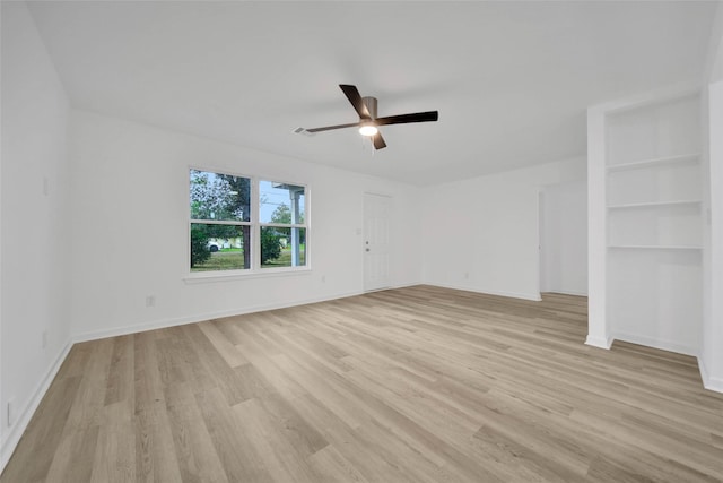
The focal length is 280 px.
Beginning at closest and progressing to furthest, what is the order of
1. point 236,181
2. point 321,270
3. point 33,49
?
point 33,49, point 236,181, point 321,270

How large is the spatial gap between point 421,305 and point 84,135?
16.0ft

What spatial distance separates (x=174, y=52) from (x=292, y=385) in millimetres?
2654

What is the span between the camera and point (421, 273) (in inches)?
278

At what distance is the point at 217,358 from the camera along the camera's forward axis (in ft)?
8.39

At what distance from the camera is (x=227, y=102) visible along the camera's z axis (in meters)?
2.82

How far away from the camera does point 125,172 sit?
10.6 feet

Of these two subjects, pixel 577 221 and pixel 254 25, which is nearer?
pixel 254 25

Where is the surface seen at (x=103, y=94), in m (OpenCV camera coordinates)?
(-2.49, -1.42, 2.66)

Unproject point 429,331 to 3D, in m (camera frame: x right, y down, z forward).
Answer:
(0.81, 1.07, 3.28)

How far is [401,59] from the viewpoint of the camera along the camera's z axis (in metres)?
2.12

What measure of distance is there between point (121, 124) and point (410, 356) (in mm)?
4113

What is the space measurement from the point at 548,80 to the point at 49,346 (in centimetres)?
469

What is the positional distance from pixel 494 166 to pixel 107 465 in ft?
19.4

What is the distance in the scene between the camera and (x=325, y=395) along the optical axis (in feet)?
6.39

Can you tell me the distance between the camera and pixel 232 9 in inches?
66.7

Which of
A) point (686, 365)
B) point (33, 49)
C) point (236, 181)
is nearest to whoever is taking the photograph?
point (33, 49)

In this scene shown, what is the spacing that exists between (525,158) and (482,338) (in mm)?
3307

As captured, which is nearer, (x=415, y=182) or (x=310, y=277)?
(x=310, y=277)

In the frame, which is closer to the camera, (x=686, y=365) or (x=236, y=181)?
(x=686, y=365)

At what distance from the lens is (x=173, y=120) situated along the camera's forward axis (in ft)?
10.6

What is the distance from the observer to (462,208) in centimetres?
625

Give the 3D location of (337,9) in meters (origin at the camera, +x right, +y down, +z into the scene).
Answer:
(-0.15, -1.41, 1.68)
